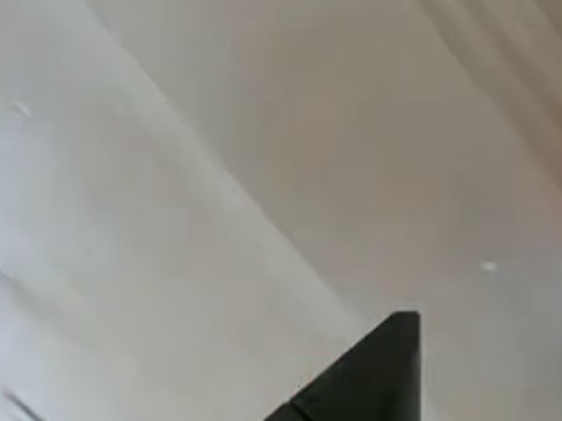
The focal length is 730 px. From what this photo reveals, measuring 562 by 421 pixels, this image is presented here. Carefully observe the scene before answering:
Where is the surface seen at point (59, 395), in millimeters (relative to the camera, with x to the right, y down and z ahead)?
(-48, 42, 177)

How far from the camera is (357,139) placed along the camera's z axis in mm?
134

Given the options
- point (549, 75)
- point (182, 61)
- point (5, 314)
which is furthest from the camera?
point (5, 314)

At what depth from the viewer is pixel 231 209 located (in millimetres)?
146

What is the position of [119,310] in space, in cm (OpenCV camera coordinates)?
(-3.3, 2.1, 16.3)

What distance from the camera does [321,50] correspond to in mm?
130

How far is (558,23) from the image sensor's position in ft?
0.378

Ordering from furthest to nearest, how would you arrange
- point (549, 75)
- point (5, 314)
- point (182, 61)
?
point (5, 314), point (182, 61), point (549, 75)

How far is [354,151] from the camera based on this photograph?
0.442 feet

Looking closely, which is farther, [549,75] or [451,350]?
[451,350]

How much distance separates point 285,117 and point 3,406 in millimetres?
100

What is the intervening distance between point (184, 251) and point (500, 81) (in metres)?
0.071

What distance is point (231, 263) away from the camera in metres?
0.151

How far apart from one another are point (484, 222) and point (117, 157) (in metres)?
0.072

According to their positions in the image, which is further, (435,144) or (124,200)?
(124,200)

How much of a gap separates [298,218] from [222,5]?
4.1 cm

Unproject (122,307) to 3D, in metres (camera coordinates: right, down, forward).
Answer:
(-0.032, 0.020, 0.163)

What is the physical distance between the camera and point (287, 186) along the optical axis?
0.141 meters

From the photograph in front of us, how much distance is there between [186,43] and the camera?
0.137 meters

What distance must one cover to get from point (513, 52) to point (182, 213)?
7.1 centimetres

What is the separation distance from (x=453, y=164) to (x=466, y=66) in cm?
1.8

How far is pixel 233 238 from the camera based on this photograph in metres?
0.149
